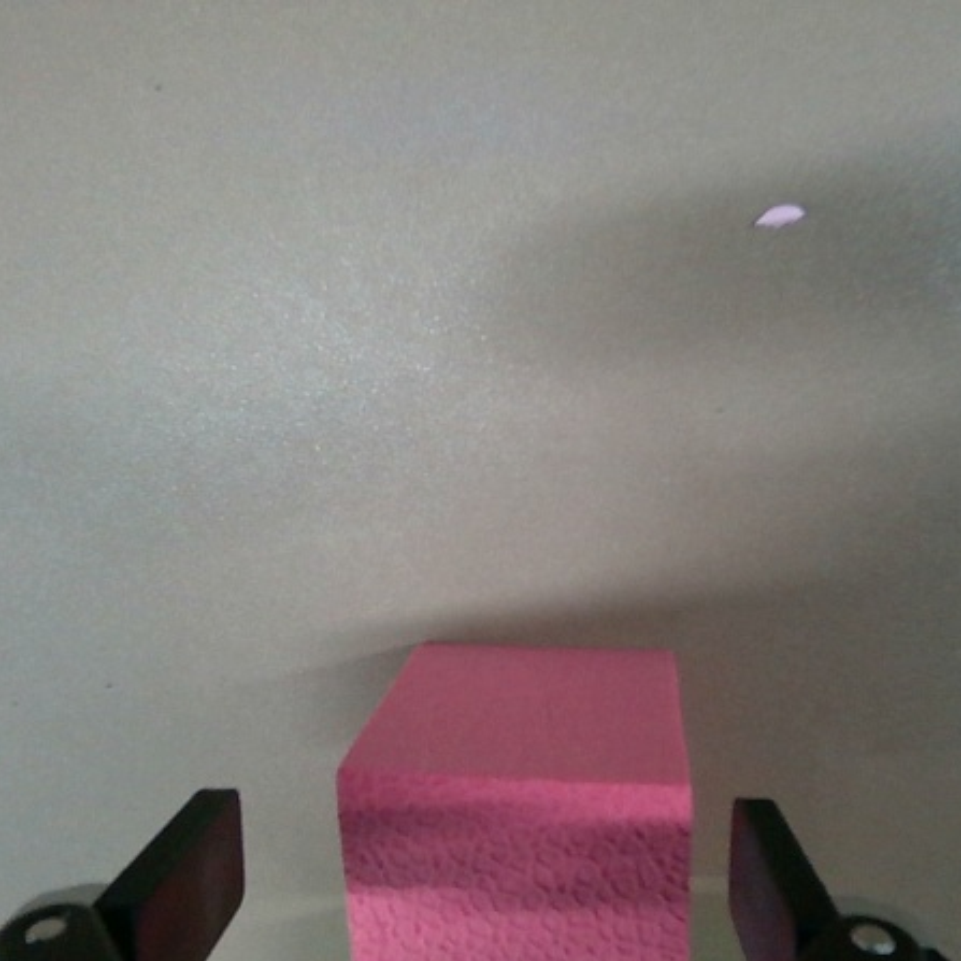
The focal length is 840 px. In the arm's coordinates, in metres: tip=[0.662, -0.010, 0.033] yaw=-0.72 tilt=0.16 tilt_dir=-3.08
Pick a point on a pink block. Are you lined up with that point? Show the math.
Pink block: at (517, 779)
Where the gripper would land: (487, 840)
Offset right in the picture: about 0.010 m
Offset up in the picture: about 0.025 m
Picture right, in the arm's axes = (cos(yaw), sin(yaw)) = (cos(-0.72), sin(-0.72)) = (0.752, -0.659)
Picture up, in the arm's axes = (-sin(yaw), cos(yaw)) = (0.659, 0.752)
Move = offset right * picture right + offset up * picture up = 0.010 * (0.752, -0.659) + 0.025 * (0.659, 0.752) = (0.024, 0.012) m
New position = tip + move = (0.662, -0.010) + (0.024, 0.012) = (0.686, 0.002) m
Distance to move = sqrt(0.024^2 + 0.012^2) = 0.027 m
Lined up (within 0.02 m)? 0.027 >= 0.02, so no
